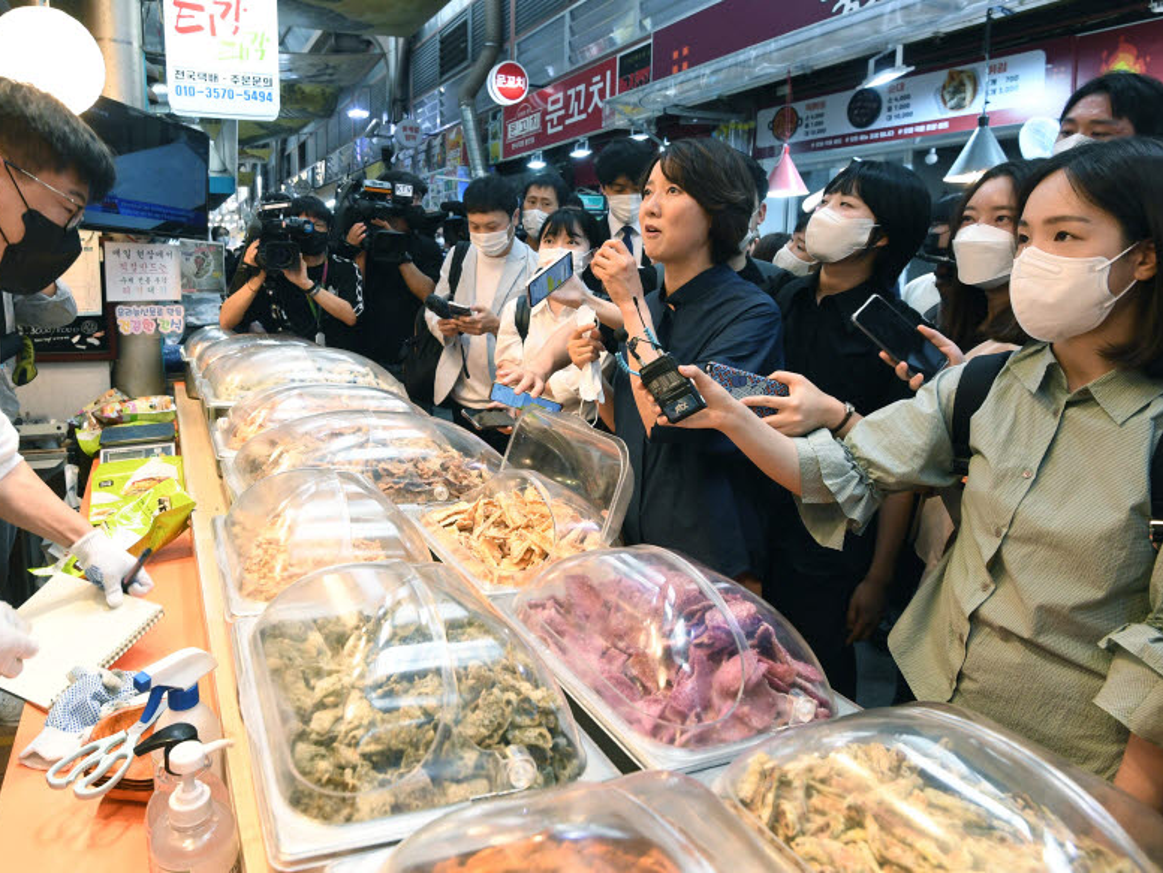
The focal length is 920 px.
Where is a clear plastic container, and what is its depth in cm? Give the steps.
Pixel: (392, 706)
Endpoints: (243, 712), (563, 700)
Size in pixels = √((563 - 243)² + (712 - 700)²) = 320 px
Real size ≈ 29.3 cm
Distance = focal length · real size / size in pixels = 920 · 29.3 / 320 = 84.2 cm
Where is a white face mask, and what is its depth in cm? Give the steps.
Pixel: (1061, 294)
Endpoints: (1011, 300), (1133, 285)
Size in pixels = √((1133 - 1011)² + (300 - 285)²) = 123 px
Real size ≈ 12.3 cm
Distance = focal length · real size / size in pixels = 920 · 12.3 / 123 = 92.0 cm
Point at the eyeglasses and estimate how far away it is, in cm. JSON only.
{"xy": [54, 190], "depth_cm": 115.2}
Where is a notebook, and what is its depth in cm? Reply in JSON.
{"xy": [75, 635], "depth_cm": 122.5}
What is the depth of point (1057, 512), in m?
0.909
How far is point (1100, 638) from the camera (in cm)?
88.8
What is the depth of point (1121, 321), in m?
0.911
